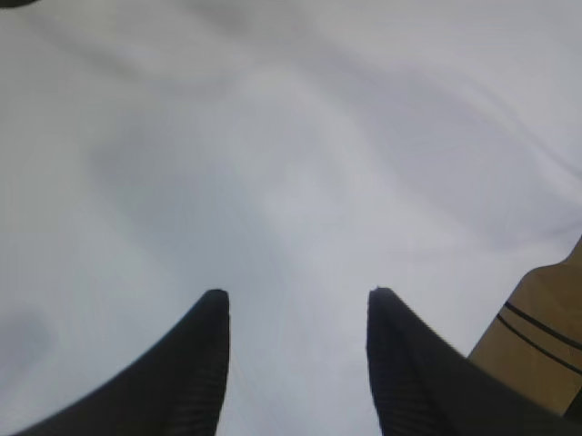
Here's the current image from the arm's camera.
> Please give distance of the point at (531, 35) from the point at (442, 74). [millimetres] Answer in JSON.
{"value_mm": 152}
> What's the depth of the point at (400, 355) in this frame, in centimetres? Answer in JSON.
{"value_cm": 8.9}
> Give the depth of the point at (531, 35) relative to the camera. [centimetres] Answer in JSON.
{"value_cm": 50.2}
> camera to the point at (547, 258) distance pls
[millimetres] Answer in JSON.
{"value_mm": 416}
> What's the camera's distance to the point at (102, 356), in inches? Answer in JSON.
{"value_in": 10.5}
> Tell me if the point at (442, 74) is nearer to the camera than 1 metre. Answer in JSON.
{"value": true}
